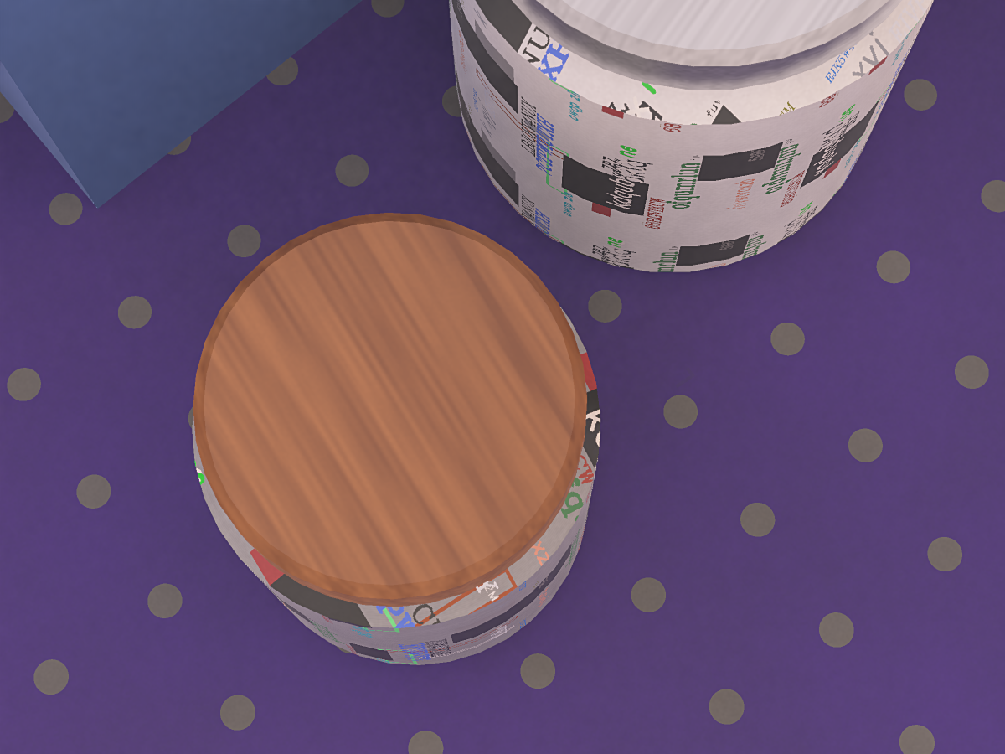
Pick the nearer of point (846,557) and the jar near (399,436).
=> That's the jar near (399,436).
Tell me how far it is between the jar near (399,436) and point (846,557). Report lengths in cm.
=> Straight line: 13.0 cm.
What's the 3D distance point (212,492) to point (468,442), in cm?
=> 4.7 cm
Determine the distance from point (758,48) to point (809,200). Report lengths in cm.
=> Approximately 9.3 cm.
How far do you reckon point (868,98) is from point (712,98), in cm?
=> Estimated: 4.0 cm.
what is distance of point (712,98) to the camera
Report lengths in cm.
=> 36.5 cm from the camera.
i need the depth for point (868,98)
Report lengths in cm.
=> 39.1 cm.
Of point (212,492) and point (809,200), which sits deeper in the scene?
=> Point (809,200), I'd say.
